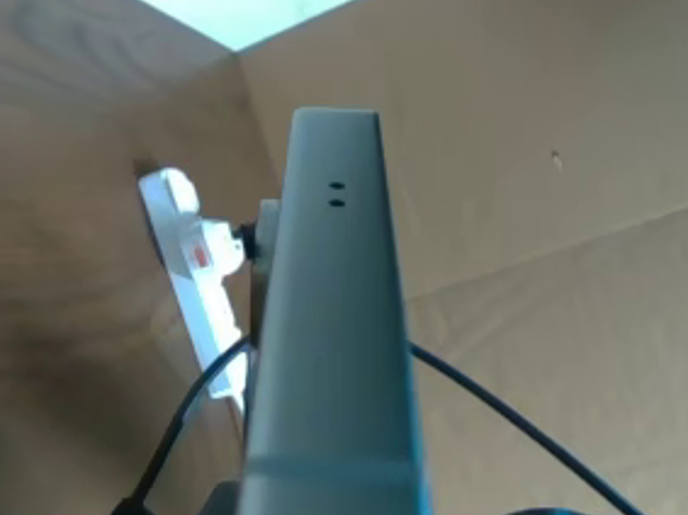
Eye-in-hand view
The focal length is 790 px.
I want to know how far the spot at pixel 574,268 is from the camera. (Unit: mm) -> 1011 millimetres or so.
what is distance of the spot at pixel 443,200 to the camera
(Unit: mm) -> About 1050 millimetres from the camera.
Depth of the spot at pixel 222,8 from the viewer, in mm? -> It's about 950 millimetres away.
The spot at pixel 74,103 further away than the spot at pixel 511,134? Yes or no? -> No
